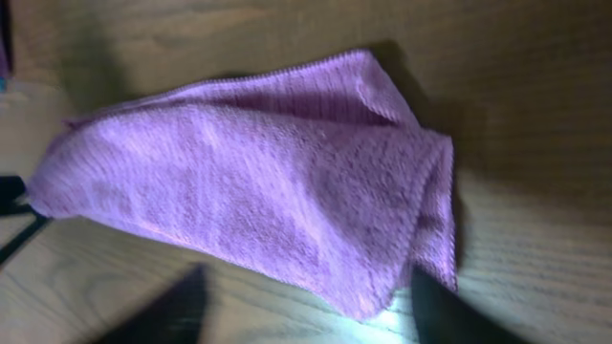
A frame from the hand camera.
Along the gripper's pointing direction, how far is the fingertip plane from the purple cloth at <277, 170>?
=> 6.3 centimetres
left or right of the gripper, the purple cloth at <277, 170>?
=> left
